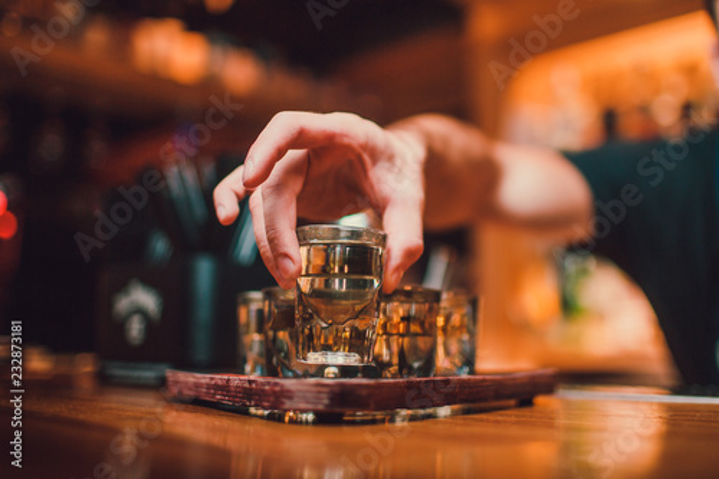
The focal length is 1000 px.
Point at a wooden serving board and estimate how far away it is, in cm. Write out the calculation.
Location: (358, 390)
Edge pixels: (168, 390), (554, 387)
Size in the image = sqrt((554 - 168)^2 + (390 - 387)^2) = 386 px
True size: about 17.9 cm
Depth = focal length * true size / size in the image = 1000 * 17.9 / 386 = 46.4 cm
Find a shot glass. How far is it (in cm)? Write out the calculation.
Location: (338, 295)
Edge pixels: (331, 376), (344, 226)
Size in the image = sqrt((344 - 331)^2 + (376 - 226)^2) = 151 px
True size: about 7.1 cm
Depth = focal length * true size / size in the image = 1000 * 7.1 / 151 = 47.0 cm
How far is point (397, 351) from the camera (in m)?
0.496
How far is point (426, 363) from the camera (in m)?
0.500
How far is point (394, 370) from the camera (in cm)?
49.6
